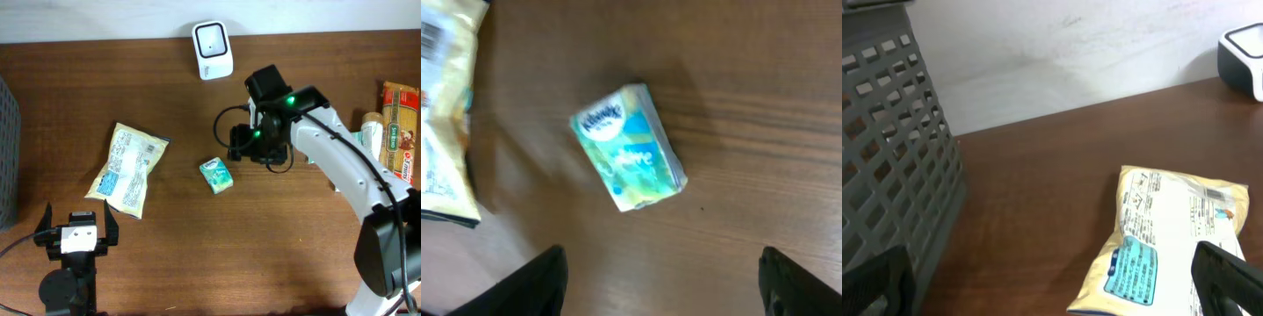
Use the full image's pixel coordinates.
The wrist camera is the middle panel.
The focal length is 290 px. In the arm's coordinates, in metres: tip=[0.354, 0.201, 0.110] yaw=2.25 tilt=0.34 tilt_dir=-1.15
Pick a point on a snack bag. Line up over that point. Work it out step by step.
Snack bag: at (427, 104)
Going straight down, the gripper lands at: (715, 155)
Offset right in the image ≈ -0.221 m
Offset up in the image ≈ 0.027 m
Image right, in the arm's axes = (cos(yaw), sin(yaw)) = (cos(2.25), sin(2.25)) = (-0.628, 0.778)
Image up, in the arm's axes = (-sin(yaw), cos(yaw)) = (-0.778, -0.628)
Move = offset right × image right + offset up × image up = -0.221 × (-0.628, 0.778) + 0.027 × (-0.778, -0.628) = (0.118, -0.189) m
New position = tip + move = (0.354, 0.201) + (0.118, -0.189) = (0.472, 0.012) m
Length of the move = √(0.118² + (-0.189)²) = 0.223 m
Lined up to begin with (within 0.02 m)? 0.223 ≥ 0.02, so no
